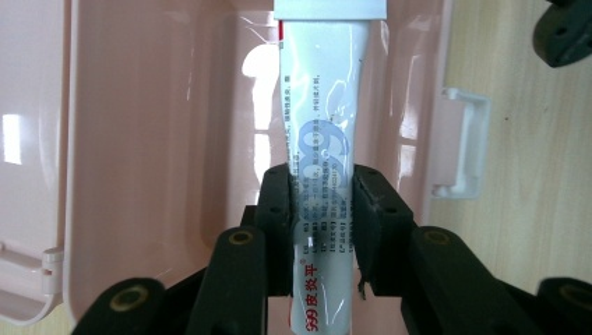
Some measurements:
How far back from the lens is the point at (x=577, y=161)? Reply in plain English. Approximately 0.218 m.
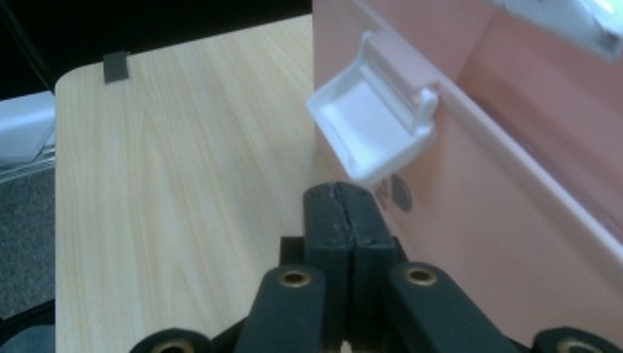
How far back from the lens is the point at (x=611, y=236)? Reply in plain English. Approximately 0.080 m.
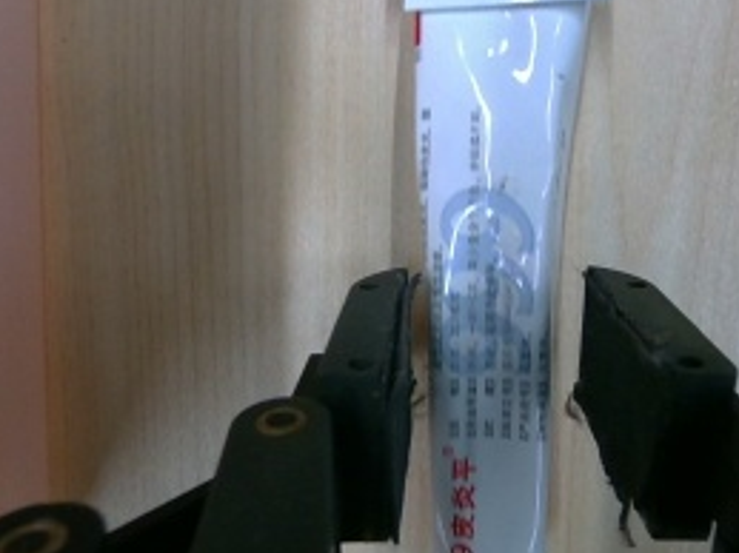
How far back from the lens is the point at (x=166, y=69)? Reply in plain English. Approximately 0.120 m.
